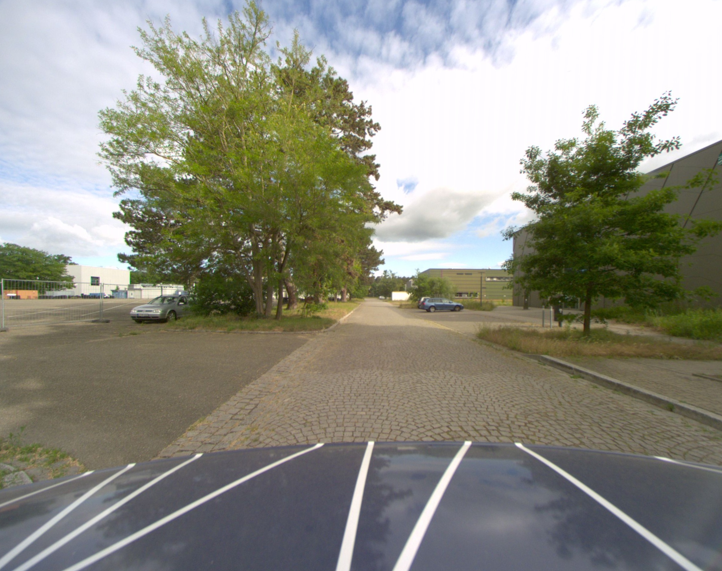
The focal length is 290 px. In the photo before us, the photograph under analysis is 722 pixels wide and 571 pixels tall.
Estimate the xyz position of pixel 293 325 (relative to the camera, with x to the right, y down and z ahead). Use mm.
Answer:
(-3075, 1869, 13302)

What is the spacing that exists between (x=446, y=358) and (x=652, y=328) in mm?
12750

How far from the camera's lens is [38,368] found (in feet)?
21.3

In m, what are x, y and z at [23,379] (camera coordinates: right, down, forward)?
(-6.52, 1.82, 5.73)

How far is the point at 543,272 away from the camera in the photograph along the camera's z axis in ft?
31.1

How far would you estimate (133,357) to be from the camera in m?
7.61

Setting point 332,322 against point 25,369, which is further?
point 332,322

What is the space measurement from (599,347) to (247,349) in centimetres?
1060

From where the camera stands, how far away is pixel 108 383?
214 inches

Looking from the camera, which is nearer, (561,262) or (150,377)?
(150,377)

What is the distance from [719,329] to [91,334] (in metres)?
23.4

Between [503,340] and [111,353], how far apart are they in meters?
11.8

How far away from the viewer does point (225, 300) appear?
13.7 m

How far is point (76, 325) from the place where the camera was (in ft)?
47.9

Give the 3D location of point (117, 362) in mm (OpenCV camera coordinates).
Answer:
(-5752, 1841, 6945)

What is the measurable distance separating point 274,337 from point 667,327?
16913 millimetres

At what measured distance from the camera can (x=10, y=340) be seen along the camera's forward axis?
1007 centimetres

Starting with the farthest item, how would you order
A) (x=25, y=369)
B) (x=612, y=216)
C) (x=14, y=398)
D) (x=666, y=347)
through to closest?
(x=666, y=347) → (x=612, y=216) → (x=25, y=369) → (x=14, y=398)

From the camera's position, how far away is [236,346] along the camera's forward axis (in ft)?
31.1

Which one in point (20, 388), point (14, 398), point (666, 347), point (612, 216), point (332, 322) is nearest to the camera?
point (14, 398)

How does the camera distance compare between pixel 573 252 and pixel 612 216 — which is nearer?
pixel 612 216

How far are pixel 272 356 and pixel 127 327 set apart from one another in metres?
10.7

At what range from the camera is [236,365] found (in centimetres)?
678
